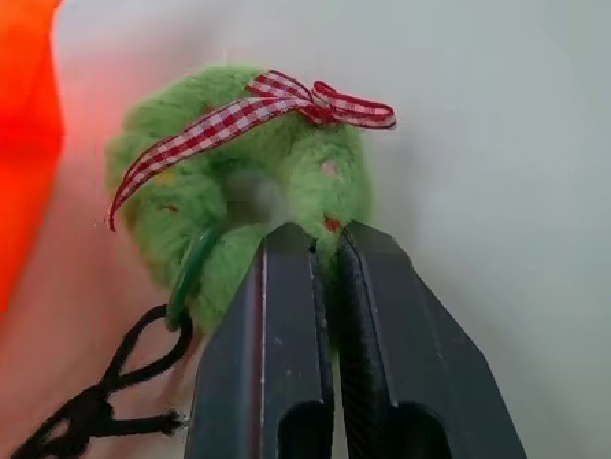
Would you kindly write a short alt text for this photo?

Gripper jaws holding a fuzzy green wreath-like ring with a checked ribbon.

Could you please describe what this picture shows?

A dark gripper's jaws are closed around part of a fuzzy green ring decorated with a red-and-white checked bow, with a black cord attached by a green loop, on a pale surface with something bright orange at the left.

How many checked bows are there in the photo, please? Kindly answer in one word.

One

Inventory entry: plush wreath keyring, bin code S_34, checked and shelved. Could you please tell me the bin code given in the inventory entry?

The bin code is S_34.

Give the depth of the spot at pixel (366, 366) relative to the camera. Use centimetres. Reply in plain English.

Depth: 6.7 cm.

